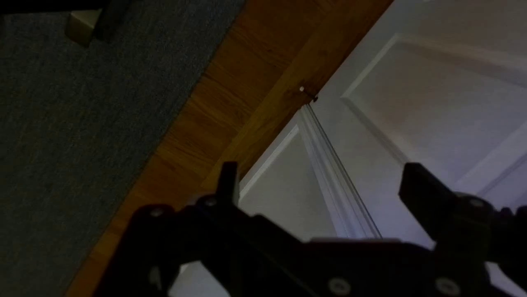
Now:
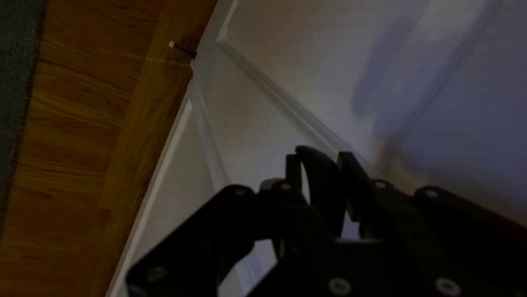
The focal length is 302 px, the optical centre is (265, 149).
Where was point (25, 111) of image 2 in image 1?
[182, 106]
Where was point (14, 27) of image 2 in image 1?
[198, 51]
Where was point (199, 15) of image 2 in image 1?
[319, 66]
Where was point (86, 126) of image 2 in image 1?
[215, 126]
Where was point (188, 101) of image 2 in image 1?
[295, 126]
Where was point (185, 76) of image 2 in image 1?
[295, 107]
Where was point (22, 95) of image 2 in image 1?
[185, 94]
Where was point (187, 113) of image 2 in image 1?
[291, 135]
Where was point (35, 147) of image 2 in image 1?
[178, 131]
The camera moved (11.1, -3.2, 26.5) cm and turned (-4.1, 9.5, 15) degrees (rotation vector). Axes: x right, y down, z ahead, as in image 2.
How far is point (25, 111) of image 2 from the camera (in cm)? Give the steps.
In image 1: (182, 106)
Lens distortion: small
Corrected for the turn = (182, 106) rotated by (4.1, -9.5, -15) degrees = (112, 112)
Shift in x = 112 − 25 = 87 px
Pixels from centre = 112 − 265 = -153 px
Depth = (focal length × move right − pixels from centre × move ahead) / shift = (302 × 11.1 − (-153) × 26.5) / 87 = (3352.2 − (-4054.5)) / 87 = 7406.7 / 87 = 85.1 cm
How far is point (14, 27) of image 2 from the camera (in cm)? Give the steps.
In image 1: (198, 51)
Lens distortion: small
Corrected for the turn = (198, 51) rotated by (4.1, -9.5, -15) degrees = (112, 50)
Shift in x = 112 − 14 = 98 px
Pixels from centre = 112 − 265 = -153 px
Depth = (focal length × move right − pixels from centre × move ahead) / shift = (302 × 11.1 − (-153) × 26.5) / 98 = (3352.2 − (-4054.5)) / 98 = 7406.7 / 98 = 75.6 cm
